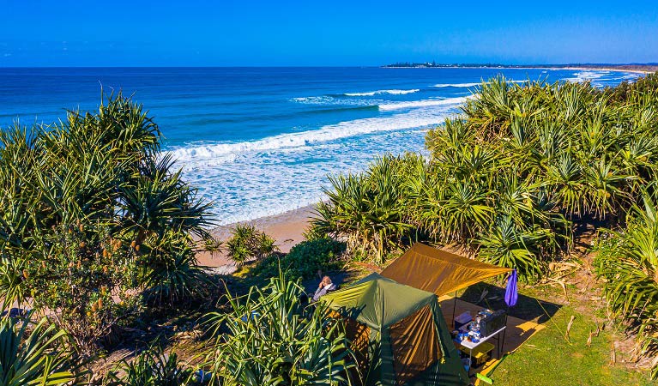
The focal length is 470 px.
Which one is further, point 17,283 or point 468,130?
point 468,130

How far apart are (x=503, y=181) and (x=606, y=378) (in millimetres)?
5113

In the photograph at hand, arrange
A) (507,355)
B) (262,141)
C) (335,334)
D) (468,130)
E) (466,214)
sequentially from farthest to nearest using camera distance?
1. (262,141)
2. (468,130)
3. (466,214)
4. (507,355)
5. (335,334)

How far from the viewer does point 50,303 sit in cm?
693

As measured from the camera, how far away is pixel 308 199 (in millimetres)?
22000

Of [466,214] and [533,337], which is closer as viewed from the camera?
[533,337]

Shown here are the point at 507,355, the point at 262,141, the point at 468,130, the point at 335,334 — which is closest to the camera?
the point at 335,334

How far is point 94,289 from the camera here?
7.29 metres

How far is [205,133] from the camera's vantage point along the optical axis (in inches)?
1500

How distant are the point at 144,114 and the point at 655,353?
10071 millimetres

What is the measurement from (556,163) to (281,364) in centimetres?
882

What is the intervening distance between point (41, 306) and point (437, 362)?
19.3 feet

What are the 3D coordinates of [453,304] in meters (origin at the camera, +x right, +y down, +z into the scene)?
(2.60, 2.34, 9.76)

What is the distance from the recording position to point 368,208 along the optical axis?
1238 centimetres

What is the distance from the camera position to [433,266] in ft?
27.9

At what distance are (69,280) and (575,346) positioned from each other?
27.5 feet

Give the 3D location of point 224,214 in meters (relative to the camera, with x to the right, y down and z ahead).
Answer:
(-4.52, 0.91, 20.11)

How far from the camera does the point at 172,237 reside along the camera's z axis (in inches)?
342

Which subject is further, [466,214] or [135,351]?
[466,214]

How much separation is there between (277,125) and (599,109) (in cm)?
3215

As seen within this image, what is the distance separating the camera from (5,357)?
441cm

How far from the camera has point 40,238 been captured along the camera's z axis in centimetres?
713

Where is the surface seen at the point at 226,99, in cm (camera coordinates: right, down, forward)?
(-1393, -1271, 6306)
